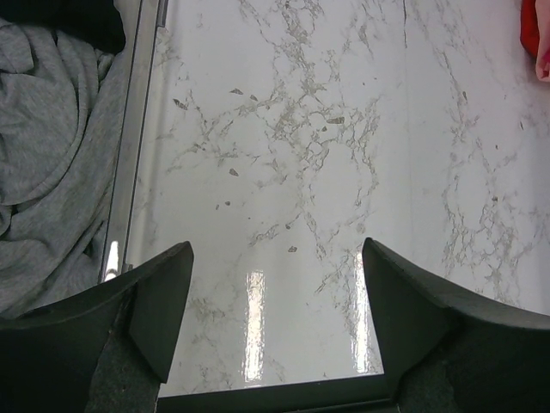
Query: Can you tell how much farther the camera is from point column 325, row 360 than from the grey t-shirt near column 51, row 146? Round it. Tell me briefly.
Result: Point column 325, row 360 sits 0.11 metres further back.
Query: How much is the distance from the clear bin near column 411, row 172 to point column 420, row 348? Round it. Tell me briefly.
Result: I can't tell, because I don't see any clear bin.
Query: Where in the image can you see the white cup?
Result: I'd need a view that shows the white cup, and this one doesn't.
